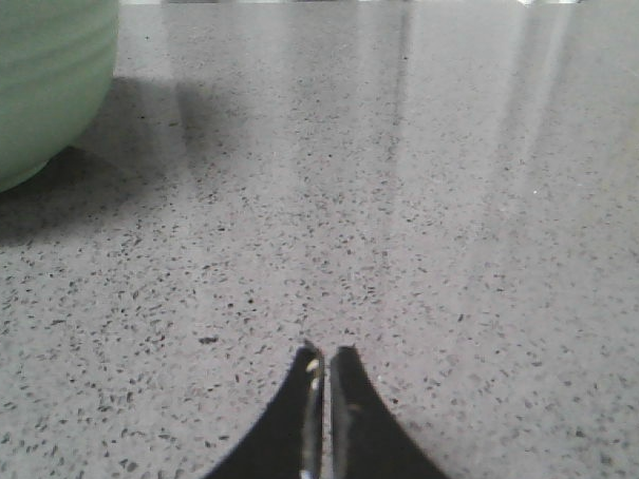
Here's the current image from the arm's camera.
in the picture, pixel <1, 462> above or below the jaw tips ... Below.
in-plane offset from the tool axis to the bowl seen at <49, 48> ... Left by 10.4 cm, up by 7.0 cm.
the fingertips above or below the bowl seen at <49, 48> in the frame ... Below.
